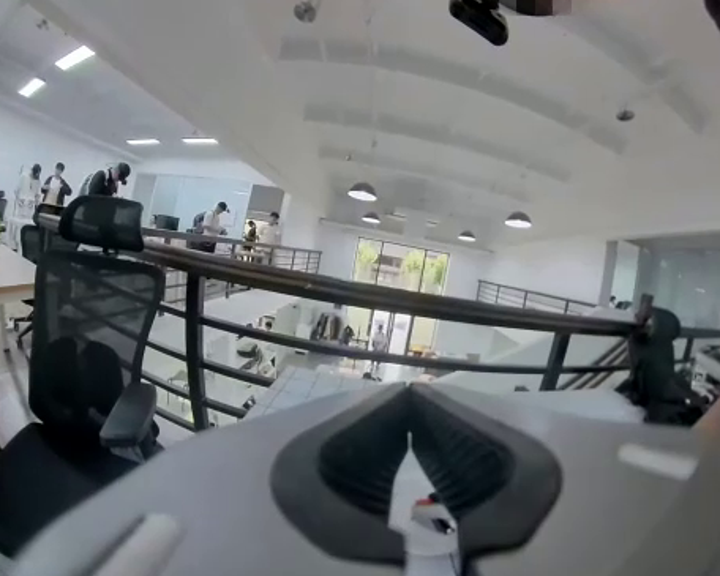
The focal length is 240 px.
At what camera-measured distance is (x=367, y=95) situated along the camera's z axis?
3076 mm

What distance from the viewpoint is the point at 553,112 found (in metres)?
2.125

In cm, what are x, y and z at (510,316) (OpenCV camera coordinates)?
(50.7, 10.7, 71.0)

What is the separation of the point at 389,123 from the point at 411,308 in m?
4.276

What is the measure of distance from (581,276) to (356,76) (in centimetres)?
517.5

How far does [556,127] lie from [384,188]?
4303mm

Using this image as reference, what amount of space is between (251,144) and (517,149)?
4.495 meters

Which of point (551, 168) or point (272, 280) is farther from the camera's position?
point (551, 168)

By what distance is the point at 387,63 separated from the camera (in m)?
2.273

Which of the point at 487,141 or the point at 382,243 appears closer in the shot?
the point at 487,141

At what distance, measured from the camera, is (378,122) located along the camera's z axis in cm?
375.2

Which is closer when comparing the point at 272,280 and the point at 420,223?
the point at 272,280

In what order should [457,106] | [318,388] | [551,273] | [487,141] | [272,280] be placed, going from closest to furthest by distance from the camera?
[318,388]
[272,280]
[457,106]
[487,141]
[551,273]

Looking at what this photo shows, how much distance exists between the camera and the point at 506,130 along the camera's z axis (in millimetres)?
2949

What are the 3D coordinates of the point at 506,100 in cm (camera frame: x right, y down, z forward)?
(185.1, -248.6, 220.0)

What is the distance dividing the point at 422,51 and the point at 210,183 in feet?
15.521

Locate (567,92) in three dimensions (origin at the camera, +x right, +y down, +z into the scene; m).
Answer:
(2.548, -2.482, 1.713)

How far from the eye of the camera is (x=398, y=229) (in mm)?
6374

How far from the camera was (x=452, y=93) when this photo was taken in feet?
8.356

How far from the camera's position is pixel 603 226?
2.790 m

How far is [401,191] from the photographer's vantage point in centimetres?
592.5

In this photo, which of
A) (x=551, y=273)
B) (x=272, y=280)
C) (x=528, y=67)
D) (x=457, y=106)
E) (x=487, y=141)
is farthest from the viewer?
(x=551, y=273)

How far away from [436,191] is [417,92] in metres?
3.207
